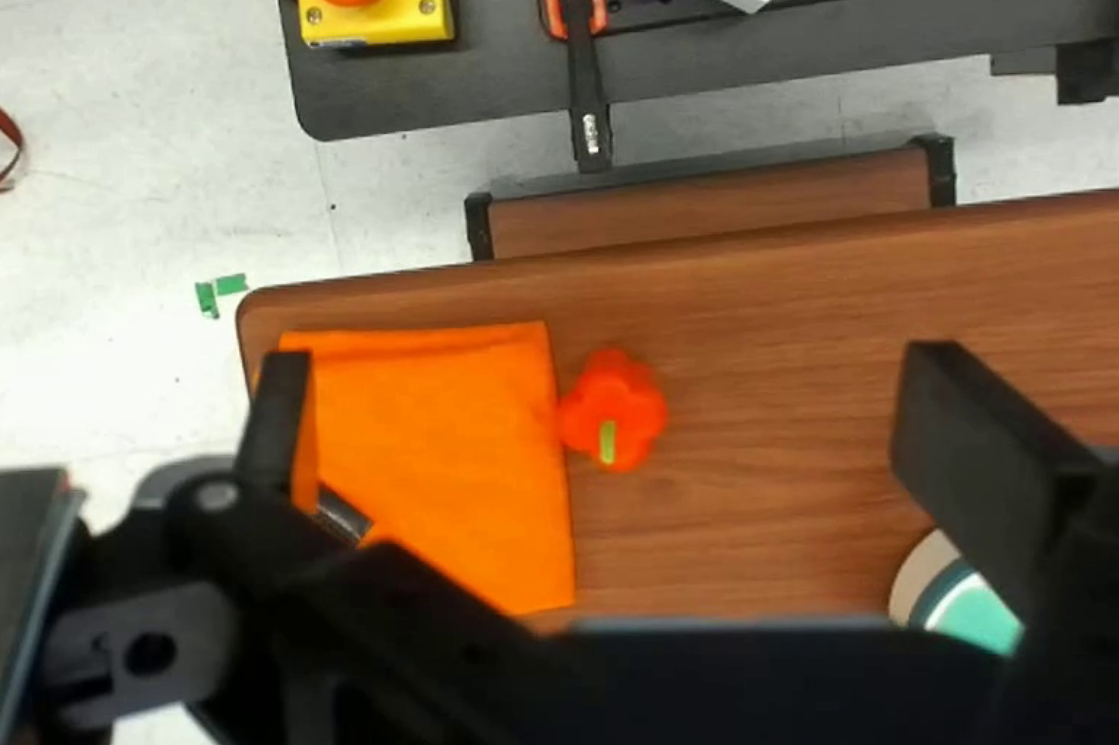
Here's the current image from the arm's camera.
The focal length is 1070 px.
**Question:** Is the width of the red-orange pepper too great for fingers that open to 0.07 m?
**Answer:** nope

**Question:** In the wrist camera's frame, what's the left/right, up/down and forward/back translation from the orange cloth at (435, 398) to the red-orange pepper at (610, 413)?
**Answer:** 0.081 m right / 0.000 m down / 0.056 m back

